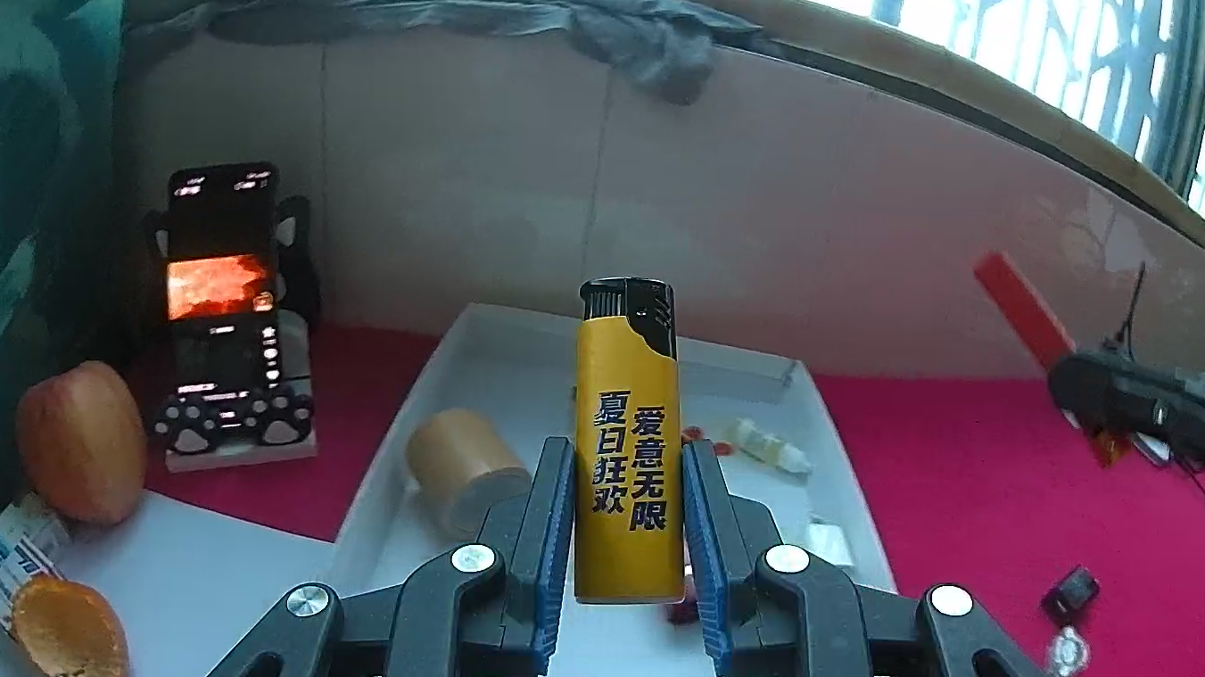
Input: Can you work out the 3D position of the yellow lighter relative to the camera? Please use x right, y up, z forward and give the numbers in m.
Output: (0.001, -0.026, 0.117)
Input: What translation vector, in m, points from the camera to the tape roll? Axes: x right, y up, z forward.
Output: (-0.072, -0.063, 0.234)
